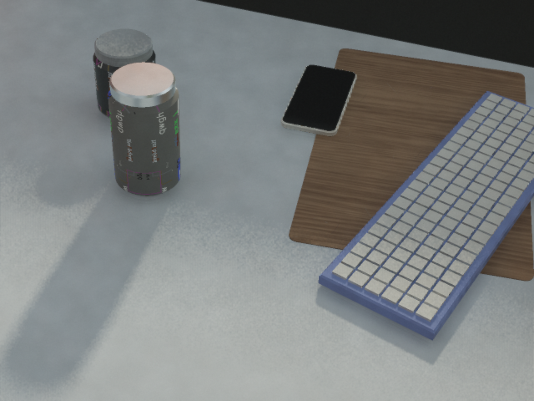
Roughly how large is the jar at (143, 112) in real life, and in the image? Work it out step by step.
Actual size ~ 14.9 cm
Edge pixels: (140, 62), (150, 195)
Size in pixels = sqrt((150 - 140)**2 + (195 - 62)**2) = 133 px
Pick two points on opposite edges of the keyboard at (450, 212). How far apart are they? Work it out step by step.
Actual size ~ 13.4 cm
Edge pixels: (405, 181), (498, 246)
Size in pixels = sqrt((498 - 405)**2 + (246 - 181)**2) = 113 px
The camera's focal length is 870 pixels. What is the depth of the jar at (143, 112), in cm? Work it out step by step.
Depth = focal length * actual size / size in pixels = 870 * 14.9 / 133 = 97.5 cm
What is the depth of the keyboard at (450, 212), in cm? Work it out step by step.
Depth = focal length * actual size / size in pixels = 870 * 13.4 / 113 = 103.2 cm
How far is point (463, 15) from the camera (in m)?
1.555
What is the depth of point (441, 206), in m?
0.970
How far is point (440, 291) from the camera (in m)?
0.870
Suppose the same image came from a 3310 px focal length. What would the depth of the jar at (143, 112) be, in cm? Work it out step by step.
Depth = focal length * actual size / size in pixels = 3310 * 14.9 / 133 = 370.8 cm
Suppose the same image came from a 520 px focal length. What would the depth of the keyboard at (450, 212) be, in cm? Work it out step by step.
Depth = focal length * actual size / size in pixels = 520 * 13.4 / 113 = 61.7 cm
